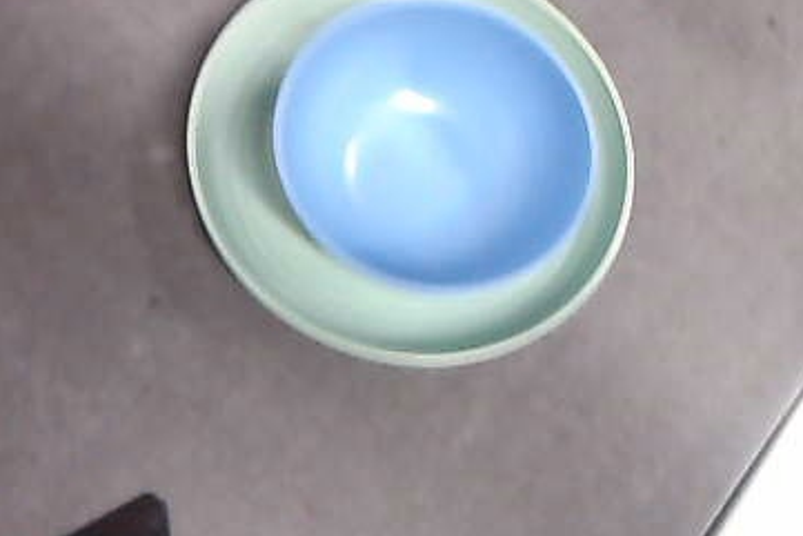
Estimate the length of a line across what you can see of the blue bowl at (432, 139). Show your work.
Physical span ≈ 13.9 cm
Edge pixels: (274, 142), (592, 142)
Apparent span = 592 - 274 = 318 px
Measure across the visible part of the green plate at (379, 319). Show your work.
Physical span ≈ 20.6 cm
Edge pixels: (190, 157), (632, 157)
Apparent span = 632 - 190 = 442 px
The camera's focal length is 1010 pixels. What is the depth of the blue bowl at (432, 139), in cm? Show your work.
Depth = focal length × physical span / apparent span = 1010 × 13.9 / 318 = 44.1 cm
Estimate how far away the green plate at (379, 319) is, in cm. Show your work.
Depth = focal length × physical span / apparent span = 1010 × 20.6 / 442 = 47.1 cm
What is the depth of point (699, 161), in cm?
52.6
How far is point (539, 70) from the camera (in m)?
0.463
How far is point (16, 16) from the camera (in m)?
0.457
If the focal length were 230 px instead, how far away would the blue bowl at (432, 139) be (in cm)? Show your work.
Depth = focal length × physical span / apparent span = 230 × 13.9 / 318 = 10.1 cm
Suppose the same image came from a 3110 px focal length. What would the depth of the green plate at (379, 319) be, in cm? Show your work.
Depth = focal length × physical span / apparent span = 3110 × 20.6 / 442 = 144.9 cm
